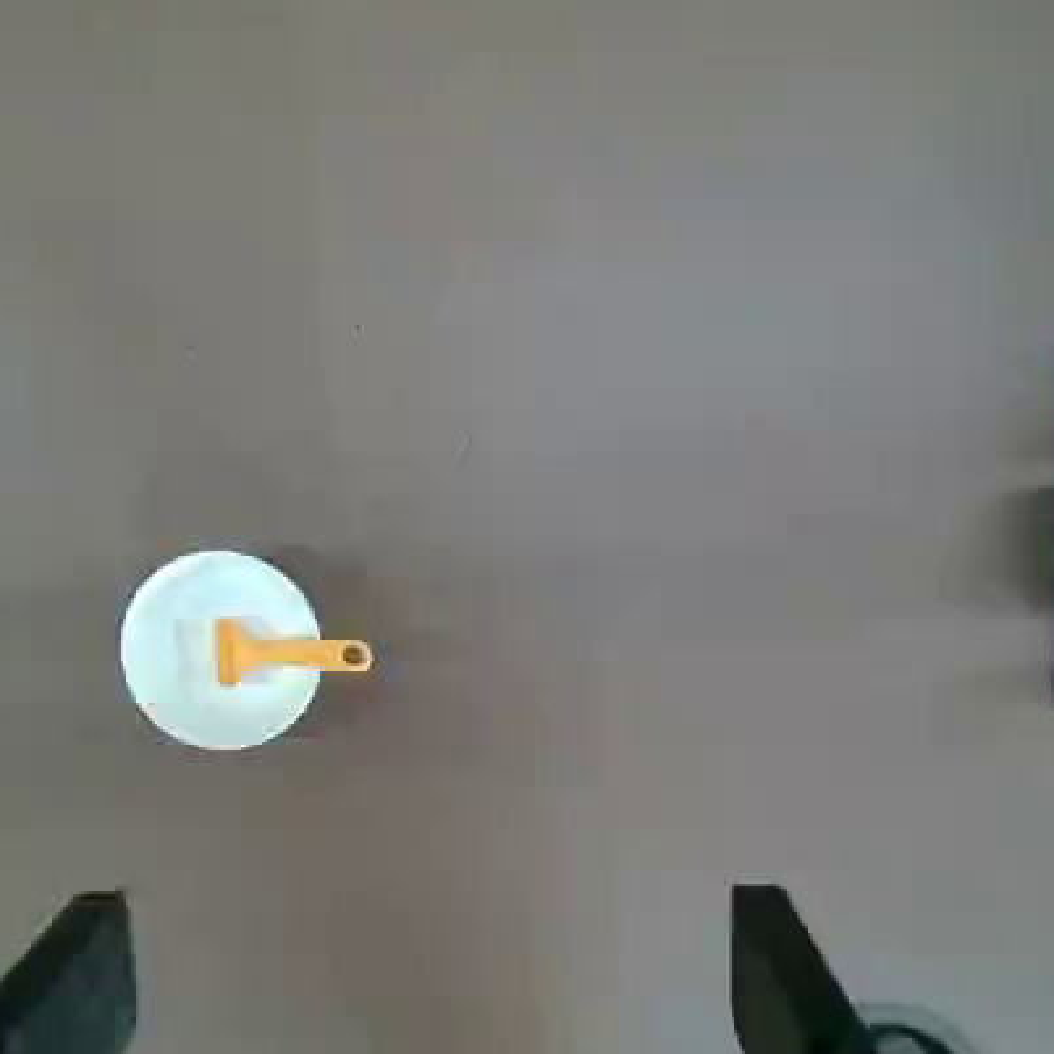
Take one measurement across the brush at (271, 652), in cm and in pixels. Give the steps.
Physical size ≈ 9.5 cm
Edge pixels: (216, 652), (370, 652)
Size in the image = 370 − 216 = 154 px
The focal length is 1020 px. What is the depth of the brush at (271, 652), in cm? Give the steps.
Depth = focal length × physical size / size in the image = 1020 × 9.5 / 154 = 62.9 cm
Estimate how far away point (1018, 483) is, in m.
0.623
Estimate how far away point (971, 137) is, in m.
0.601
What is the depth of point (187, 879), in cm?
65.9
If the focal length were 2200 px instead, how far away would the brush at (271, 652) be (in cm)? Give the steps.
Depth = focal length × physical size / size in the image = 2200 × 9.5 / 154 = 135.7 cm
